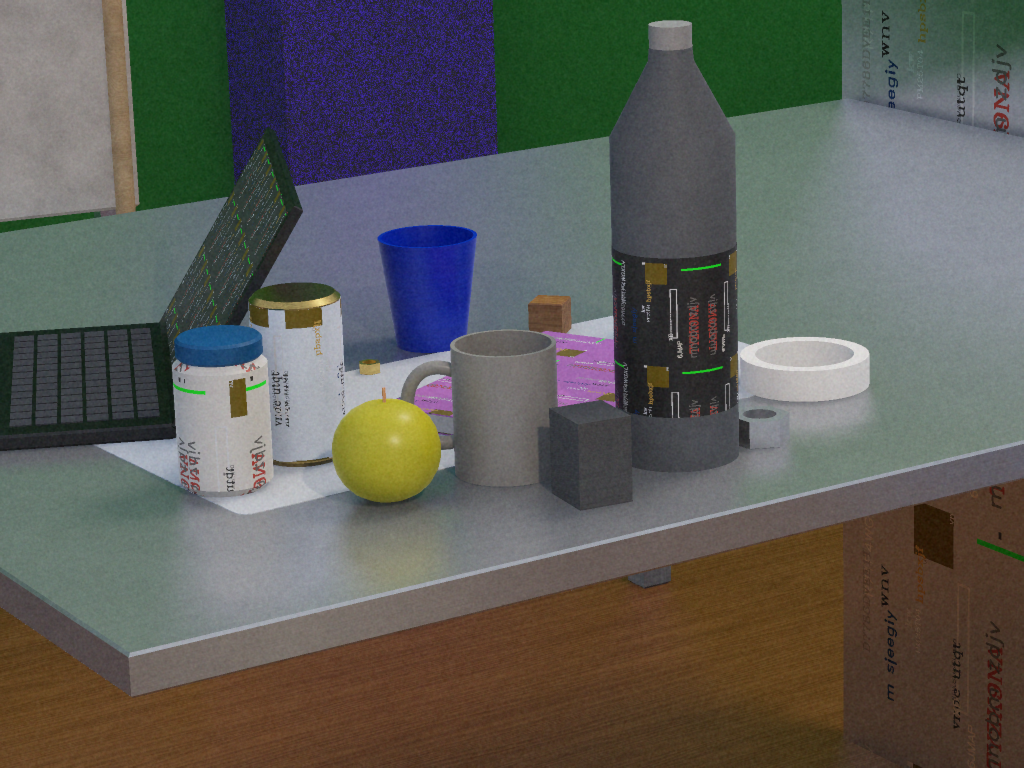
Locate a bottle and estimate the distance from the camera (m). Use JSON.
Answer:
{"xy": [675, 263], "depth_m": 2.143}

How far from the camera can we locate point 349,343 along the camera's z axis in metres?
2.549

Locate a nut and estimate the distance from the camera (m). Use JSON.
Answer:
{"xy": [369, 367], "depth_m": 2.449}

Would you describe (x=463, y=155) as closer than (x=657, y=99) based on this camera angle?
No

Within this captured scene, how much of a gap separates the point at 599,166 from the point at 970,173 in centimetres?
38.0

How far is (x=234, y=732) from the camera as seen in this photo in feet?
12.501

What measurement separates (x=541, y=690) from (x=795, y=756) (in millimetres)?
382

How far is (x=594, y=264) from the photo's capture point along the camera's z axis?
2.785 metres

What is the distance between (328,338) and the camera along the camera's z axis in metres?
2.203

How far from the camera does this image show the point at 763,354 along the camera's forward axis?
2.407 m

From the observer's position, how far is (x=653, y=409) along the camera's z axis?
2.176m

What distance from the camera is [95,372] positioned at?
2437 millimetres

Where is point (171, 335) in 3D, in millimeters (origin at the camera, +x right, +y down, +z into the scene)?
(-274, -39, 2491)

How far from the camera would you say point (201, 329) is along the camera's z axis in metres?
2.174

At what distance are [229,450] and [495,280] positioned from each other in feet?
2.087

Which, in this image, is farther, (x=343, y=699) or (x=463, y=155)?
(x=463, y=155)

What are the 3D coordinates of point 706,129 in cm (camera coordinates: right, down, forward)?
(13.4, -17.5, 212.9)

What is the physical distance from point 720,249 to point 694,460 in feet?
0.496
